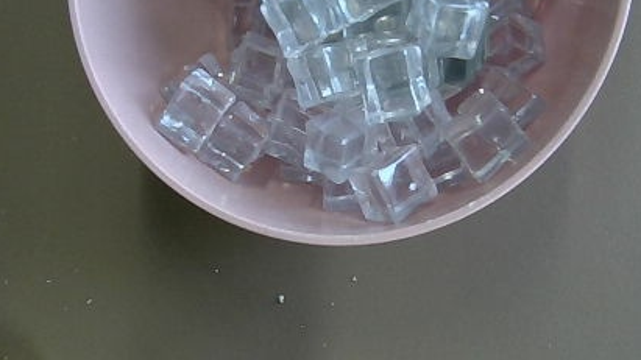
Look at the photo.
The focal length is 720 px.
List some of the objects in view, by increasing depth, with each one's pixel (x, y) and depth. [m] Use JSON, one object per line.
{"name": "clear ice cube", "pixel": [392, 77], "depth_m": 0.260}
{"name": "clear ice cube", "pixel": [322, 74], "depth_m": 0.267}
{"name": "clear ice cube", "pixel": [484, 134], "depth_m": 0.268}
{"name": "clear ice cube", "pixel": [398, 183], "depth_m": 0.270}
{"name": "clear ice cube", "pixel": [336, 137], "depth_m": 0.271}
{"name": "clear ice cube", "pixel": [200, 100], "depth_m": 0.284}
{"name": "clear ice cube", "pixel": [256, 72], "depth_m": 0.292}
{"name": "clear ice cube", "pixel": [237, 141], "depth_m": 0.293}
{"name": "clear ice cube", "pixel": [513, 41], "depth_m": 0.295}

